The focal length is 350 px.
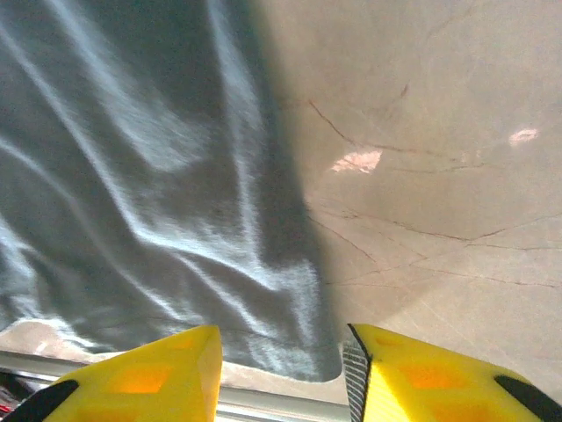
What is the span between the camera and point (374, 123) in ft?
0.296

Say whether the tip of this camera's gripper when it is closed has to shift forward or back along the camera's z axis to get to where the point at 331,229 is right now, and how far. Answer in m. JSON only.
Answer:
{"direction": "forward", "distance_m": 0.022}

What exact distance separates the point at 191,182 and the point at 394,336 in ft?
0.252

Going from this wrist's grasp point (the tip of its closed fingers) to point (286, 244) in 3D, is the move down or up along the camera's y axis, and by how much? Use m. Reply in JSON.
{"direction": "up", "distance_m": 0.024}

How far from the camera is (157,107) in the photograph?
101 mm

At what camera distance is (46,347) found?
257mm

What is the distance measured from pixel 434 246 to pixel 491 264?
0.059 feet

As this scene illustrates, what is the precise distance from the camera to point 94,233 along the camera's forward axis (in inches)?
5.77

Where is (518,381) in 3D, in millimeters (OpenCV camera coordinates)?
(43, 30, 61)

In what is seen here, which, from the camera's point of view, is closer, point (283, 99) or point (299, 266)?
point (283, 99)

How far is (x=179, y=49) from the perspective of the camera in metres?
0.092

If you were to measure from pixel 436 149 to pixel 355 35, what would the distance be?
0.117 feet

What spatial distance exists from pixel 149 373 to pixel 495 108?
9.7 cm

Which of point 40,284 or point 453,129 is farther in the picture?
point 40,284

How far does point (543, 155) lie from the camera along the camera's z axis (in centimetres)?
8.3

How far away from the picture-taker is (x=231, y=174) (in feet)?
0.359

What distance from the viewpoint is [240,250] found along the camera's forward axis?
0.125 meters

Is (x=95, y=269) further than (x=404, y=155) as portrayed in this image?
Yes

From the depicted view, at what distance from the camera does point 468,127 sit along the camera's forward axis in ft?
0.276

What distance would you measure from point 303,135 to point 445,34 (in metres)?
0.041

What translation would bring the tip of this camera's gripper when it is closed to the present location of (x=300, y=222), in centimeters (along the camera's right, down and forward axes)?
(0.6, -3.2, 1.9)

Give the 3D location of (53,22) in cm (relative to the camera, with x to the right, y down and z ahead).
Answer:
(-6.3, -5.4, 9.7)

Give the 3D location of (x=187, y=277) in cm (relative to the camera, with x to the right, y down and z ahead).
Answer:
(-3.8, 2.8, 14.6)

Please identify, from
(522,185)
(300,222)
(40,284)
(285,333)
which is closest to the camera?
(522,185)

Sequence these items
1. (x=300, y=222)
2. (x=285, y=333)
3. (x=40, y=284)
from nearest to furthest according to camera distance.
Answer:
(x=300, y=222), (x=285, y=333), (x=40, y=284)

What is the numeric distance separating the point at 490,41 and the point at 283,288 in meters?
0.096

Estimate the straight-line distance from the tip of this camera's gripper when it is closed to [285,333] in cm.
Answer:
5.0
